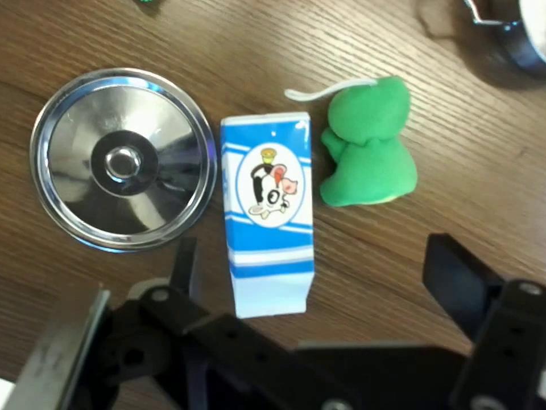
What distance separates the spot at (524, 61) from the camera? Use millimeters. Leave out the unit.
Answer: 237
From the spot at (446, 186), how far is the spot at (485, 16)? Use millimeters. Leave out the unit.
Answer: 96
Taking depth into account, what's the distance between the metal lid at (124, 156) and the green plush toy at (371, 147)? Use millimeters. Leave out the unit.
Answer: 131
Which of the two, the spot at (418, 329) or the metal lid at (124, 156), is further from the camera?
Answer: spot at (418, 329)
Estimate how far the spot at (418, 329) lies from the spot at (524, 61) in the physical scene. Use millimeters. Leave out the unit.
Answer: 167
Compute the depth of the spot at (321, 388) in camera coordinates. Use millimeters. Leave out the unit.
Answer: 73
